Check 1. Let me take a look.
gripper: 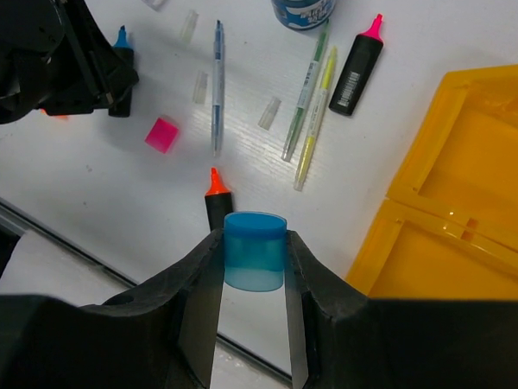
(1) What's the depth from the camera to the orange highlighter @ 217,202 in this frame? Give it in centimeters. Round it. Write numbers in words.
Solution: Thirty-four centimetres
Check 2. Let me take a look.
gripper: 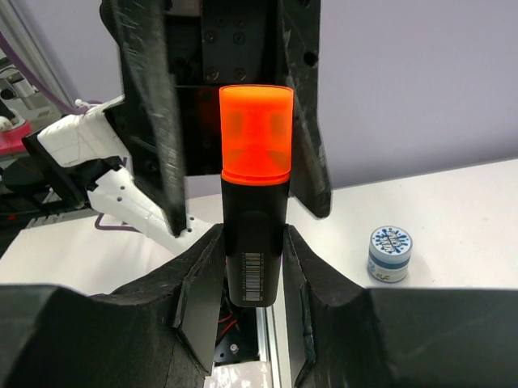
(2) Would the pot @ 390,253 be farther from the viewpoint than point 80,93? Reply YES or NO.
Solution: NO
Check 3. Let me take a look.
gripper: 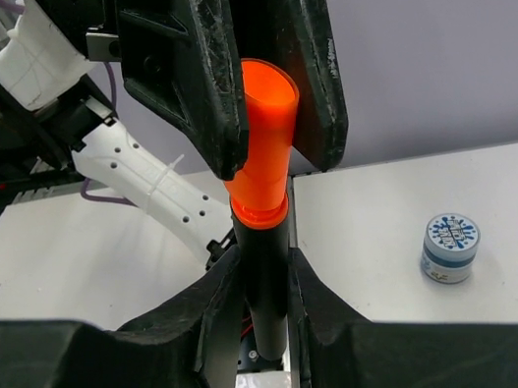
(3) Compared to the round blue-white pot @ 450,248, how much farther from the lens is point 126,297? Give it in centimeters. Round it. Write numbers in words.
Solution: Fifteen centimetres
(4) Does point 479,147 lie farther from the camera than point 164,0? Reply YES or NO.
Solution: YES
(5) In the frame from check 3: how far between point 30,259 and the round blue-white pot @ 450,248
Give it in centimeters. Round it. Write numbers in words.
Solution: Sixty-nine centimetres
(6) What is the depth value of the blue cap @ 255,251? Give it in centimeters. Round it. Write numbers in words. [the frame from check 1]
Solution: Thirteen centimetres
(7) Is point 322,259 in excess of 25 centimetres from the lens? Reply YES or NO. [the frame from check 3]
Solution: YES
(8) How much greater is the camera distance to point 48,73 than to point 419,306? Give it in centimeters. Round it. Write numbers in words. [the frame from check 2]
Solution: Fifty centimetres
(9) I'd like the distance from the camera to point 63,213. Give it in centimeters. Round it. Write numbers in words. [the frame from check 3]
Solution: Seventy-eight centimetres
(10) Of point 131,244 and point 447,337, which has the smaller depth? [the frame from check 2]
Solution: Point 447,337
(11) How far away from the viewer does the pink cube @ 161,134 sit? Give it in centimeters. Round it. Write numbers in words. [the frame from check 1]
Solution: Thirty-six centimetres
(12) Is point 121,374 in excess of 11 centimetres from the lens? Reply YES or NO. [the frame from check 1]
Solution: NO
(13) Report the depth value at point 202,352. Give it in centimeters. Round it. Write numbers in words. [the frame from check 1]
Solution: Nine centimetres
